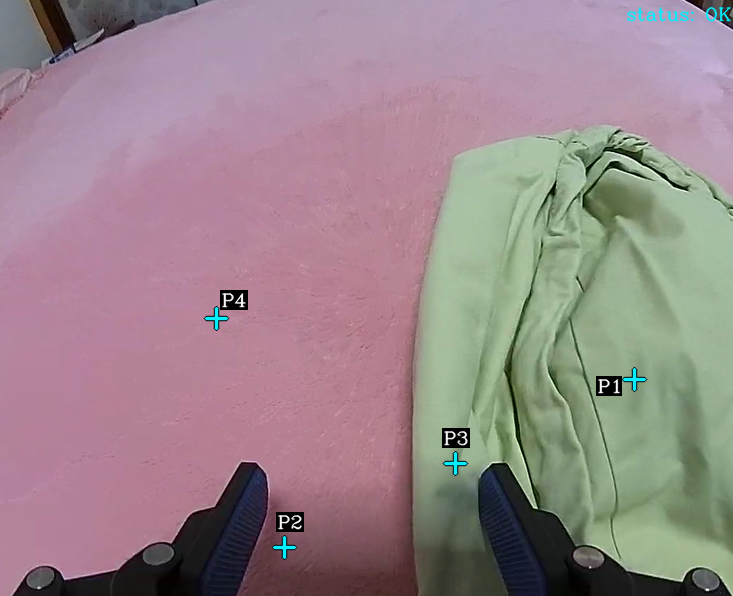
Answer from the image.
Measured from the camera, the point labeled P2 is 4.3in away.
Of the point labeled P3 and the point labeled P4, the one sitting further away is the point labeled P4.
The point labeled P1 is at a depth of 4.7in.
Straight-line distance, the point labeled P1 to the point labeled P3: 2.6in.
